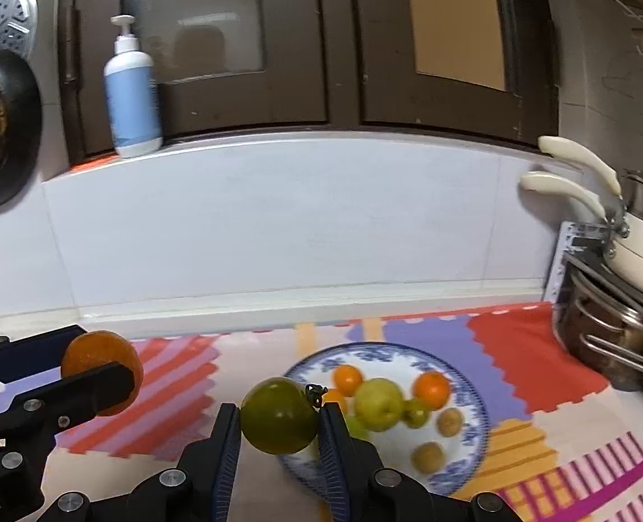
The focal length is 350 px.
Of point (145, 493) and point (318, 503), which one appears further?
point (318, 503)

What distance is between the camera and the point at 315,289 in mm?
443

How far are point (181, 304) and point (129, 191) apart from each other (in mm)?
162

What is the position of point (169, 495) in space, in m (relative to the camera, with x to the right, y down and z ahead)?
(-0.032, 0.050, 0.057)

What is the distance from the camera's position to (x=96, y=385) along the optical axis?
0.102m

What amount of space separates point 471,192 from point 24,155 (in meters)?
0.561

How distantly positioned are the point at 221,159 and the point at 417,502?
0.370 metres

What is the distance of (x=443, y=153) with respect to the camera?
396 mm

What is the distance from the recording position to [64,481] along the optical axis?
20.4 centimetres

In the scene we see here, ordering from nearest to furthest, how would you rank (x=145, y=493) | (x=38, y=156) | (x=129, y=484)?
(x=145, y=493) < (x=129, y=484) < (x=38, y=156)

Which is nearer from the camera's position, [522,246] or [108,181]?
[108,181]

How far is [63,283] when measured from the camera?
383 millimetres

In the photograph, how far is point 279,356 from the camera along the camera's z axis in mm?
400

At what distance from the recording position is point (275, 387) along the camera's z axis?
0.344 feet

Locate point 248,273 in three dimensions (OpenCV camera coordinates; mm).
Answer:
(-90, 15, 422)

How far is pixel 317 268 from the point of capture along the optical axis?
1.420 feet

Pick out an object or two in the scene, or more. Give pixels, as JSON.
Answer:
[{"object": "colourful striped mat", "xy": [571, 494]}, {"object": "dark stem", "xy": [315, 395]}]

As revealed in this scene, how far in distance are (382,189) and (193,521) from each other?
0.390 meters
